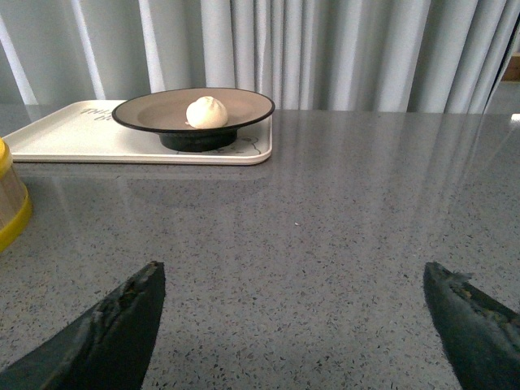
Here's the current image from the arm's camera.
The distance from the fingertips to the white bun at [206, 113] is 0.380 metres.
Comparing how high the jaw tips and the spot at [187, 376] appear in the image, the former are higher.
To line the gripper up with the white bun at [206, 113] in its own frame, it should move 0.083 metres to the left and 0.051 metres down.
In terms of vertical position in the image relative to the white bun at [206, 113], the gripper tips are further down.
